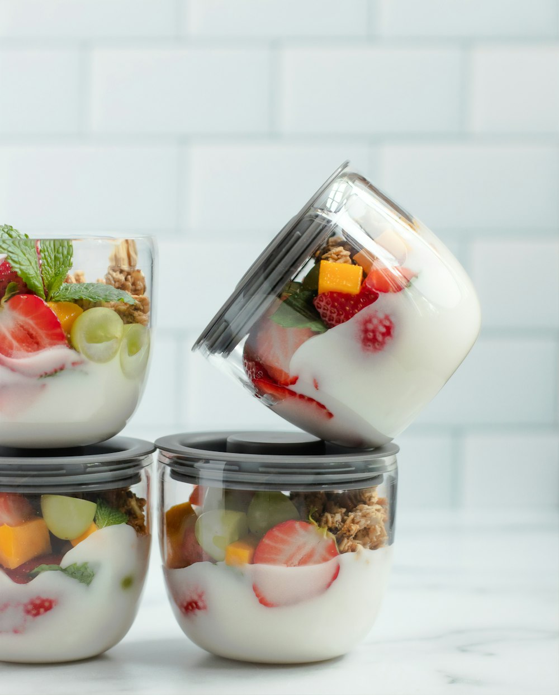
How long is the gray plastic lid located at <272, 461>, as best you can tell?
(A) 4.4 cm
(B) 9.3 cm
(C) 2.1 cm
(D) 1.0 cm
B
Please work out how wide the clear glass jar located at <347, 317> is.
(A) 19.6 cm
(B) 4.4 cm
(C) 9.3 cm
C
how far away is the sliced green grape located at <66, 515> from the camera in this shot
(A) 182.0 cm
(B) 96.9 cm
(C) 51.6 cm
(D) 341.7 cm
C
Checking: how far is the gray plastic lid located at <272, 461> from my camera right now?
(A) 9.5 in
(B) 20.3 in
B
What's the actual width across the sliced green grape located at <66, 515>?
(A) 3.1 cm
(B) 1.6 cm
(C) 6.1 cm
B
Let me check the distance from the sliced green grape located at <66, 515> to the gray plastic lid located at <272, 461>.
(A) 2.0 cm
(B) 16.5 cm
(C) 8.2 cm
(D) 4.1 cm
C
